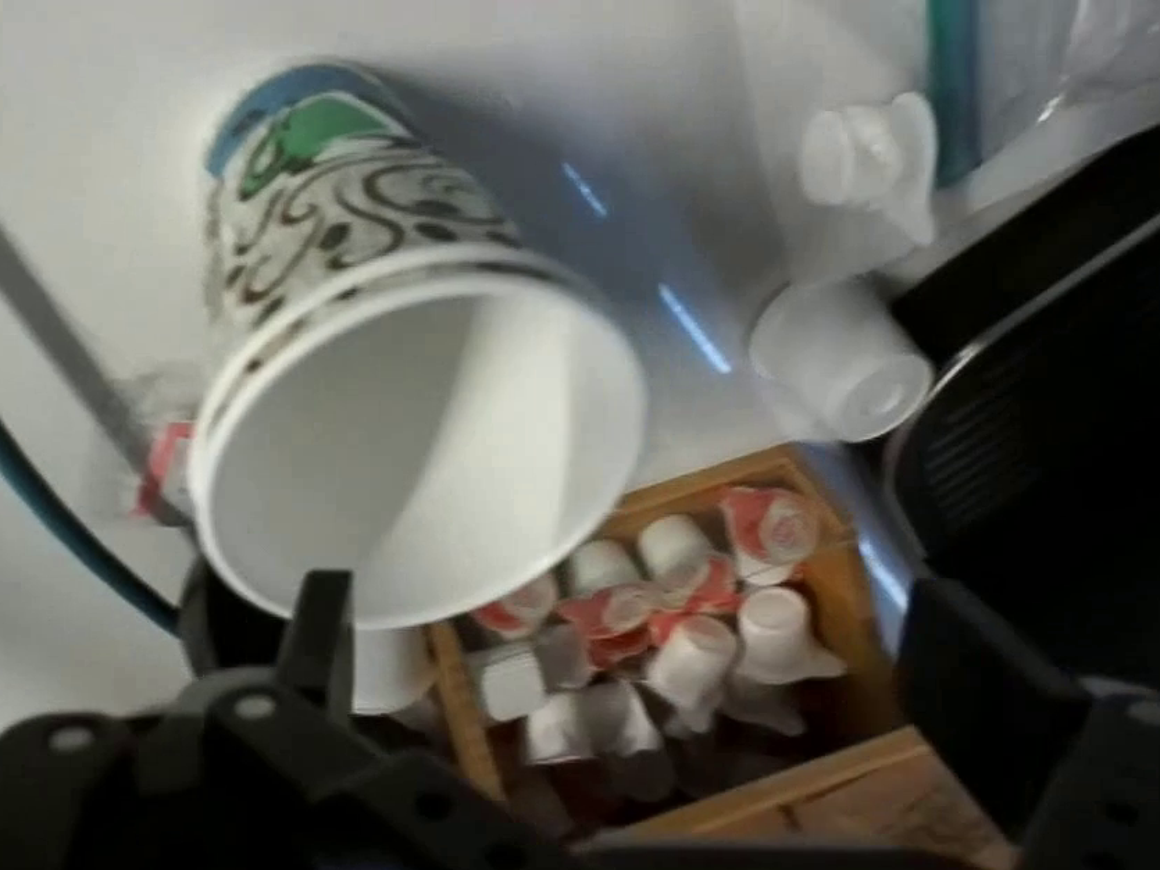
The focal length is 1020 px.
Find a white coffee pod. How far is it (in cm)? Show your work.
Pixel: (786, 658)
Edges: (791, 589), (791, 683)
Size in pixels = 683 − 589 = 94 px
Real size ≈ 3.9 cm
Distance = focal length × real size / size in pixels = 1020 × 3.9 / 94 = 42.3 cm
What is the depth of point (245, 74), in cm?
25.2
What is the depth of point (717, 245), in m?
0.334
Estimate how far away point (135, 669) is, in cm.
40.5
